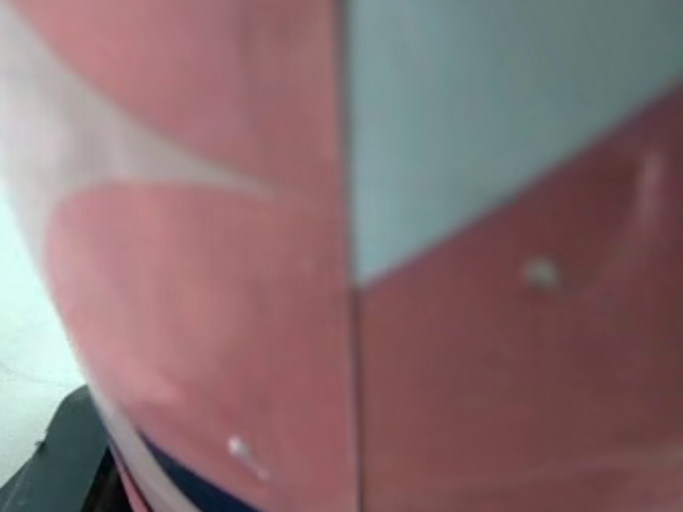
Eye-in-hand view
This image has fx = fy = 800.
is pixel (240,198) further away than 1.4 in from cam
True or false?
True
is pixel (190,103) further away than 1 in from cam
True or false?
True
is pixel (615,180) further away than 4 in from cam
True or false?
False
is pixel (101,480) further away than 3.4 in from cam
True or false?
False
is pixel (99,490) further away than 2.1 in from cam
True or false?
True
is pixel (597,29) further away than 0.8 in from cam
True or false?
True
